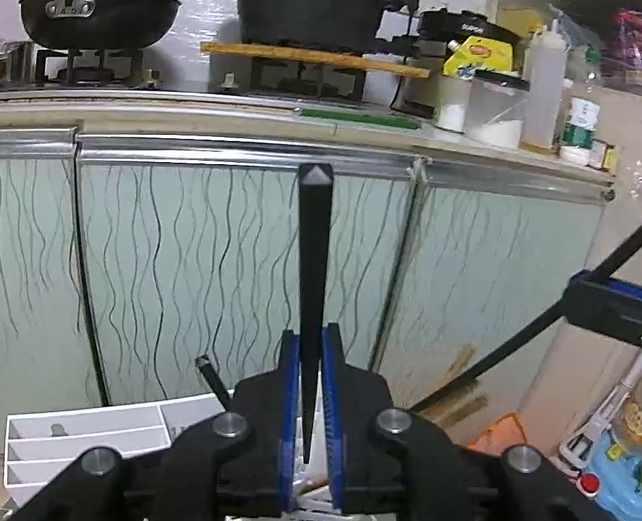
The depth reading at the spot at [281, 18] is 64.0 cm.
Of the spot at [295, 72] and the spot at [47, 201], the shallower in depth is the spot at [47, 201].
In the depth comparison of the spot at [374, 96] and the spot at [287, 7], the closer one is the spot at [287, 7].
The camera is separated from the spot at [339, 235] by 57.5 cm.
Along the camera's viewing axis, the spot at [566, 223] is 66.3 cm out.
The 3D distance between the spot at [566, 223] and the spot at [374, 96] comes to 60.3 cm.
